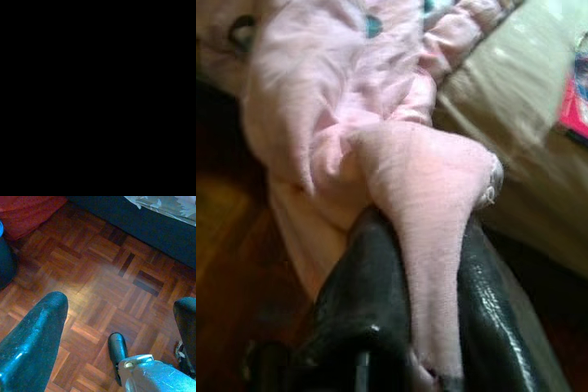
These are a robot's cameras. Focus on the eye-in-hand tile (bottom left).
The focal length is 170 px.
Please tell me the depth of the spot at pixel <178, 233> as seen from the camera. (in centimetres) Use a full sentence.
The range from the camera to the spot at pixel <178, 233> is 55.9 centimetres.
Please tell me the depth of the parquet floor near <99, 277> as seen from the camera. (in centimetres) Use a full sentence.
The range from the camera to the parquet floor near <99, 277> is 71.9 centimetres.
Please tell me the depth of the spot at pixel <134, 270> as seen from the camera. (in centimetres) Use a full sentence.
The range from the camera to the spot at pixel <134, 270> is 72.7 centimetres.
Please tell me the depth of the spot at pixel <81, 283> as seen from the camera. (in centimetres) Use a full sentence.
The range from the camera to the spot at pixel <81, 283> is 71.2 centimetres.
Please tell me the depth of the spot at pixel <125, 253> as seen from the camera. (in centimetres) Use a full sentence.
The range from the camera to the spot at pixel <125, 253> is 74.4 centimetres.
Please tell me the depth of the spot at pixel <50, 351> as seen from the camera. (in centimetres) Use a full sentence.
The range from the camera to the spot at pixel <50, 351> is 7.5 centimetres.
